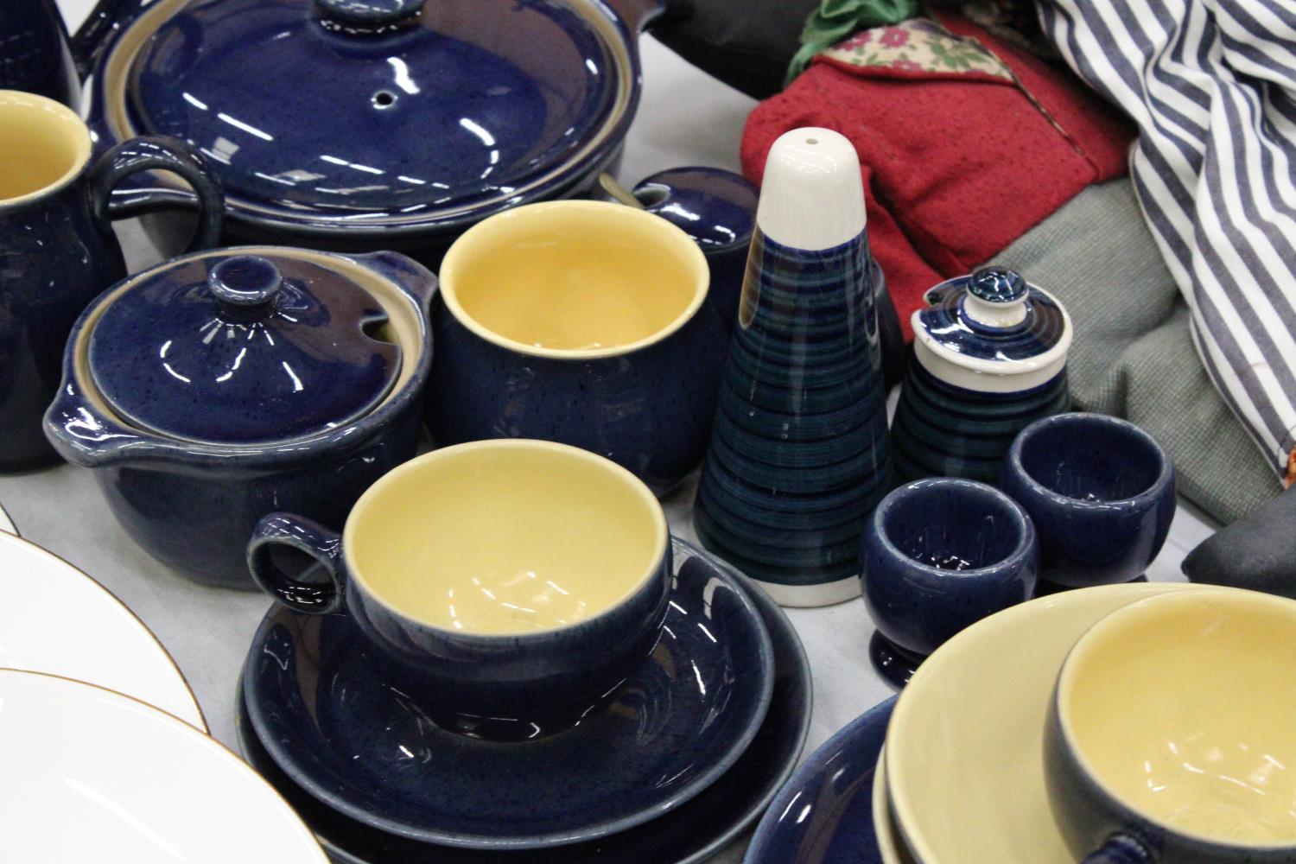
How wide is the striped blue salt shaker, for grasping purposes? (Unit: inches)
roughly 1.9 inches
Does the blue teacup at (489, 579) have a width larger than 1.4 inches? Reply YES or NO.
YES
Which is bigger in real life, the blue teacup at (489, 579) or the striped blue salt shaker?
the striped blue salt shaker
